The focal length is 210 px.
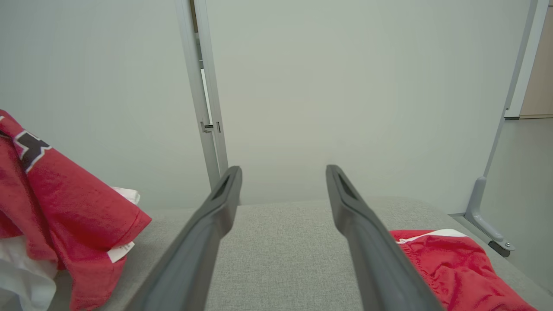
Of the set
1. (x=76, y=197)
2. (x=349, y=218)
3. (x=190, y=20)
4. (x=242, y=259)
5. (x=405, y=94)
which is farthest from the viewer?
(x=405, y=94)

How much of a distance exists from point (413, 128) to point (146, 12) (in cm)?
88.5

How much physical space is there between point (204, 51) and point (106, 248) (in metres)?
0.540

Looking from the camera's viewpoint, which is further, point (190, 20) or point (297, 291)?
point (190, 20)

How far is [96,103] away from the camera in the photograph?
654 mm

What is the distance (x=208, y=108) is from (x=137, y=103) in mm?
220

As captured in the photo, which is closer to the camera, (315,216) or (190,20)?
(315,216)

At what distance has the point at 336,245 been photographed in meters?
0.334

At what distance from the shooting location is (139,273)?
297mm

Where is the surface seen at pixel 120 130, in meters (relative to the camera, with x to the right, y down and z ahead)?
(-0.503, -0.082, 0.684)

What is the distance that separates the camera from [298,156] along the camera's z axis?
72.1cm

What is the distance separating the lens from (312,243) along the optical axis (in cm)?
34.2

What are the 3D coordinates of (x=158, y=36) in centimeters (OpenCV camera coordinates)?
(-33.4, -34.1, 59.9)

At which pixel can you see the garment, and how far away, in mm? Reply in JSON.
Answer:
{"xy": [65, 199], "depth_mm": 241}

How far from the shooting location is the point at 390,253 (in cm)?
6.4

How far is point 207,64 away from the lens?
2.035 feet

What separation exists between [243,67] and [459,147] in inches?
30.71

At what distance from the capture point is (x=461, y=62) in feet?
2.080
